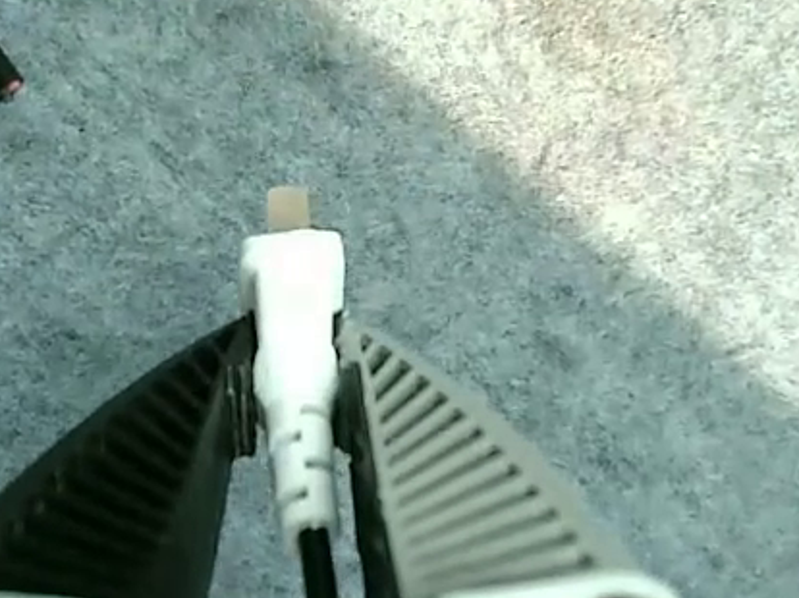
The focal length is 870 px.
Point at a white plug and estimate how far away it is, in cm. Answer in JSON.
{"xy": [290, 269], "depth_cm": 12.5}
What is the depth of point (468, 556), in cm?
8.3
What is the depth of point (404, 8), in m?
0.169
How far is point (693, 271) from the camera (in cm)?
19.4
